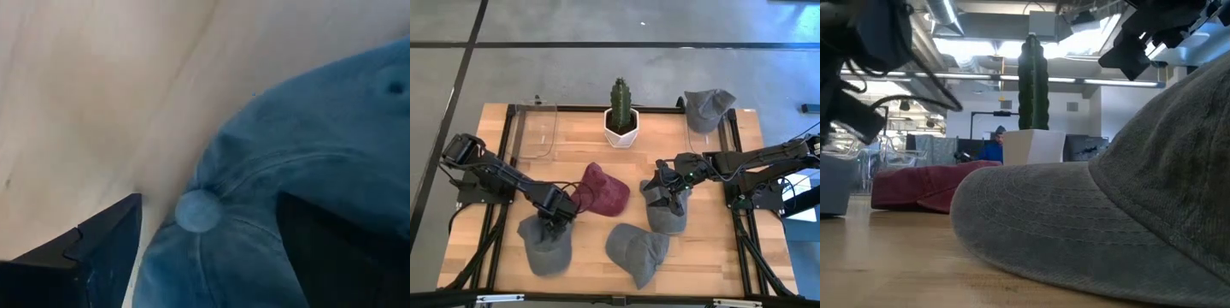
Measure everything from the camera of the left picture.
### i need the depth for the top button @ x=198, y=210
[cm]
9.2 centimetres

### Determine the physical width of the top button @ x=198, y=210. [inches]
0.6 inches

